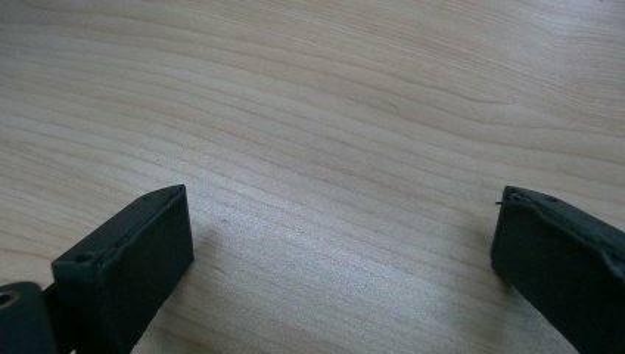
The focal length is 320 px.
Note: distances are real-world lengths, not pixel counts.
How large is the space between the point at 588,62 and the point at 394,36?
8.0 cm

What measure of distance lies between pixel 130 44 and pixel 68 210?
7.6 cm

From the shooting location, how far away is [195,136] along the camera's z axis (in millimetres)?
116

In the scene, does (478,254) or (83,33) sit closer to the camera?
(478,254)

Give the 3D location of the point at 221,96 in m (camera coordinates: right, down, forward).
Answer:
(-0.035, -0.031, 0.125)

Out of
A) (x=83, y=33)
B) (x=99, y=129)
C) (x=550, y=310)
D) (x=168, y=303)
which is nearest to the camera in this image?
(x=550, y=310)

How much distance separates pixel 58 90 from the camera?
127mm

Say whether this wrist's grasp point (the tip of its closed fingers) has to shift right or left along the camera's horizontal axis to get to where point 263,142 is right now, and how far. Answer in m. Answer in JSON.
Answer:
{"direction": "left", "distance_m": 0.026}

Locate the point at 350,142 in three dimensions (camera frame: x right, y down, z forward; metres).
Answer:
(0.014, -0.012, 0.115)

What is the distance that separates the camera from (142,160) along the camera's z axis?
0.11 metres

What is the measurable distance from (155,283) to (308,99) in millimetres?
83

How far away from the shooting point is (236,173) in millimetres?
109

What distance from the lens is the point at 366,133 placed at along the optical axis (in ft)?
0.38

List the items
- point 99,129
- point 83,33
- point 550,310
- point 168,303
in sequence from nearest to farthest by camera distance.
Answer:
point 550,310
point 168,303
point 99,129
point 83,33

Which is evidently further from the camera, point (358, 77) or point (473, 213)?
point (358, 77)

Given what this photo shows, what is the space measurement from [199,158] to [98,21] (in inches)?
3.66

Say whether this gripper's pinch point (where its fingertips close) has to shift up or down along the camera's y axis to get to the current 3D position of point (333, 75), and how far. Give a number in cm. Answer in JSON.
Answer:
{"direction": "up", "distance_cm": 4.7}

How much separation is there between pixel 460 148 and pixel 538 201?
4.6 cm

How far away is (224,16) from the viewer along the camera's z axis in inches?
5.73

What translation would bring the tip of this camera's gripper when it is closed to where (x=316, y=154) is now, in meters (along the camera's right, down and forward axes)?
(-0.007, -0.014, 0.000)

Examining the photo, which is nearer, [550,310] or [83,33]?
[550,310]

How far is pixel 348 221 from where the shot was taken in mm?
101

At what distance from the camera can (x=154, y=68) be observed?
13.1 centimetres

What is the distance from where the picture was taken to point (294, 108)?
0.12 m

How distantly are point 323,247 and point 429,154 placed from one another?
5.0 cm

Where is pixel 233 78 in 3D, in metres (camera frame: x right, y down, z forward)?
(-0.031, -0.039, 0.129)

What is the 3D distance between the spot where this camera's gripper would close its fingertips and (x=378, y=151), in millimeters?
21
